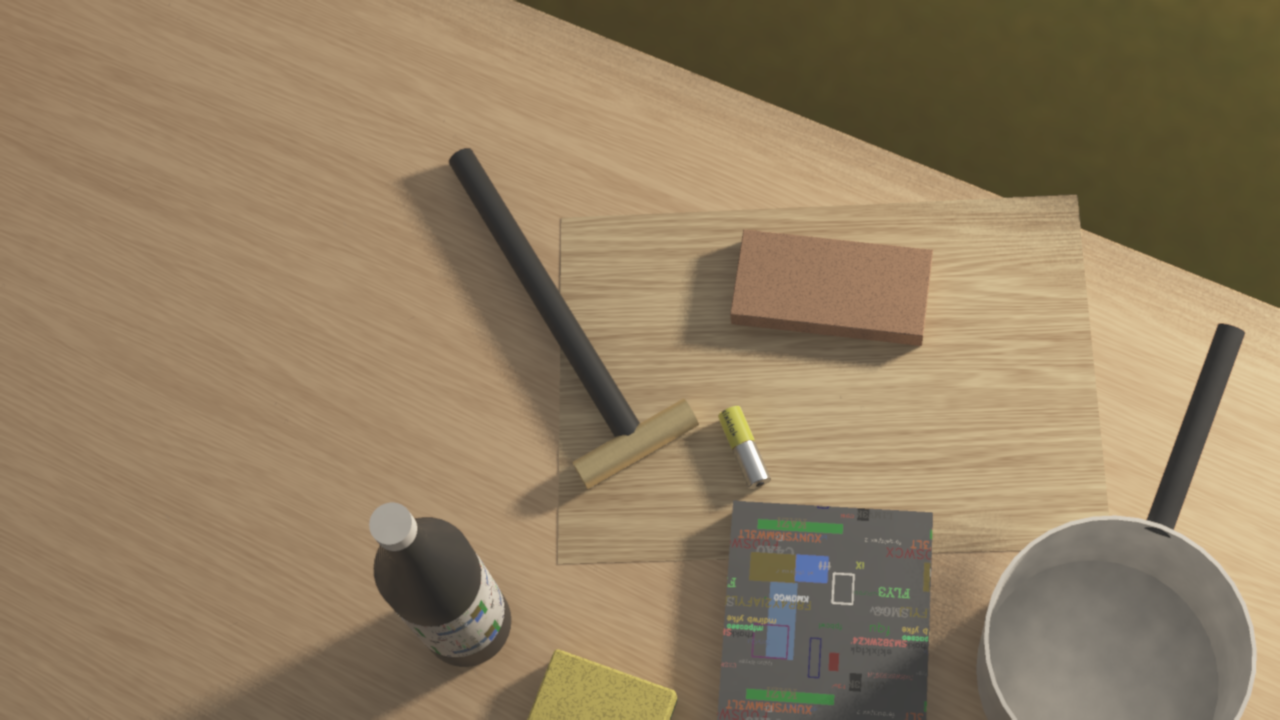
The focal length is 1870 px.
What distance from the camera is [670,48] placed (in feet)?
7.511

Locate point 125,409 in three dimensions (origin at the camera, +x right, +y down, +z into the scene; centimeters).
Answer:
(-45.9, 4.4, 166.8)

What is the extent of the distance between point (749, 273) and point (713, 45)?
66.5 cm

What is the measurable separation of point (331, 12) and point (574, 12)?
579mm

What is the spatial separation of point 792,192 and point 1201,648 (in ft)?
1.732

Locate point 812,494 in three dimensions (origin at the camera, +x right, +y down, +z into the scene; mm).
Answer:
(146, 114, 1583)

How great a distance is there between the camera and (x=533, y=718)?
1.510 metres

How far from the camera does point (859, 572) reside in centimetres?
153.2

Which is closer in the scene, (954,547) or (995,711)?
(995,711)

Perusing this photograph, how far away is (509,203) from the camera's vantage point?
170.8 centimetres

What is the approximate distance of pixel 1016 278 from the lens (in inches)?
64.43

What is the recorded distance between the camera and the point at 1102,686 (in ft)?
4.925

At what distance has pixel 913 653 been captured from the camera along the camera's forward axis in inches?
59.22

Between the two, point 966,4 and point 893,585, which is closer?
point 893,585

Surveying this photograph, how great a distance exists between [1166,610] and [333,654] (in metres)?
0.688

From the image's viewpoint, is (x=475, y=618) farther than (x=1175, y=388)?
No

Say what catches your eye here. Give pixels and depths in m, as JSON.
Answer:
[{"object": "hammer", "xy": [572, 339], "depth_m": 1.626}, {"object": "battery", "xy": [744, 447], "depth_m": 1.581}]

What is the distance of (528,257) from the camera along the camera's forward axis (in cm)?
165.8
